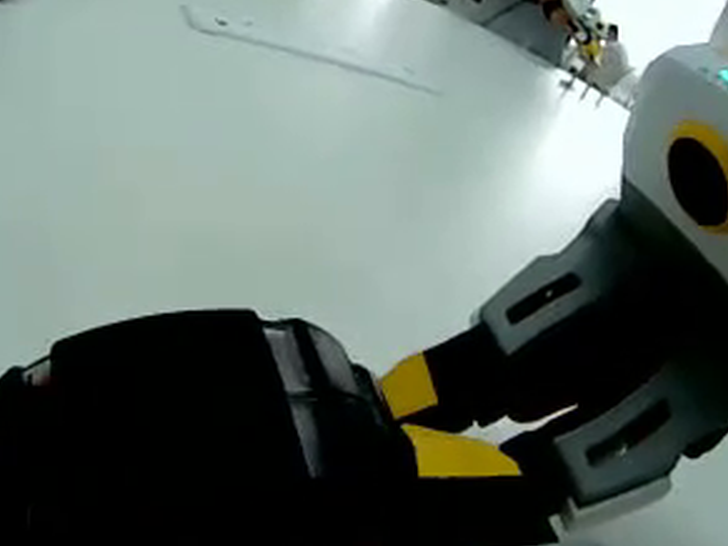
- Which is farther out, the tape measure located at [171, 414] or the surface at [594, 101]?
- The surface at [594, 101]
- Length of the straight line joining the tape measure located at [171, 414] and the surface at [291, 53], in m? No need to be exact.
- 0.44 meters
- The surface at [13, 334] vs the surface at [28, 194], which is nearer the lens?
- The surface at [13, 334]
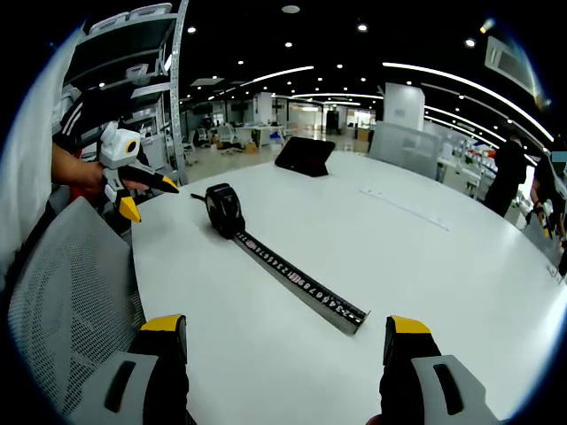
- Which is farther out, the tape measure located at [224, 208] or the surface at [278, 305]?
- The tape measure located at [224, 208]
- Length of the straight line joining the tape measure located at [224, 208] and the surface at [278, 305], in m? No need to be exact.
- 0.18 meters
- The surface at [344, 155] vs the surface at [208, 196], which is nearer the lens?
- The surface at [208, 196]
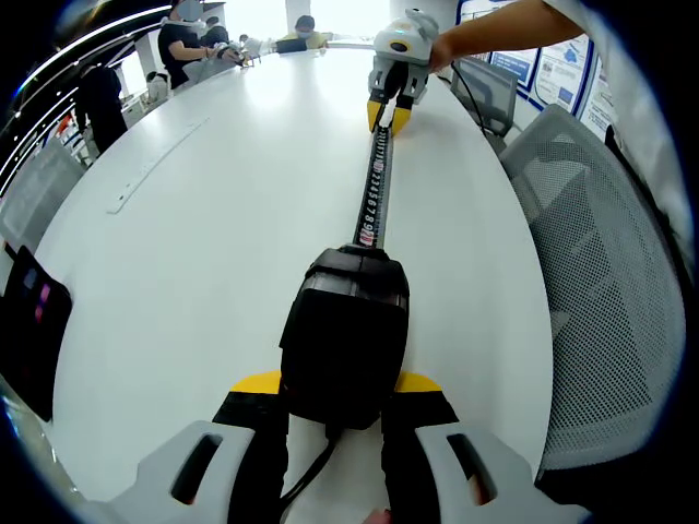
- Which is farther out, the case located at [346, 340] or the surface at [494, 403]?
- The surface at [494, 403]
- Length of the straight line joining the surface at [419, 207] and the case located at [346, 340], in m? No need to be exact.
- 0.19 meters
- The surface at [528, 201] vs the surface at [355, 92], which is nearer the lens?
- The surface at [528, 201]
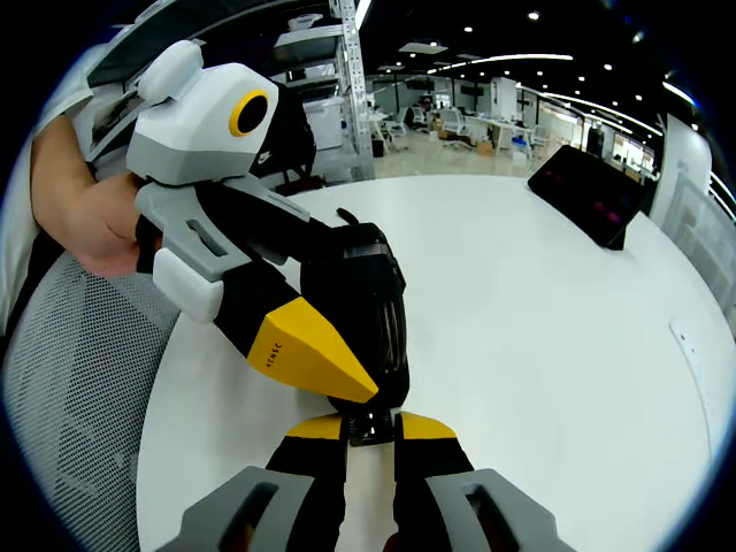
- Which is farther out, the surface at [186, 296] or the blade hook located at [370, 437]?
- The blade hook located at [370, 437]
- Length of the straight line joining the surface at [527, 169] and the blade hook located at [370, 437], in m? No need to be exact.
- 3.96 meters
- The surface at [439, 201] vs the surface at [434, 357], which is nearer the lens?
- The surface at [434, 357]
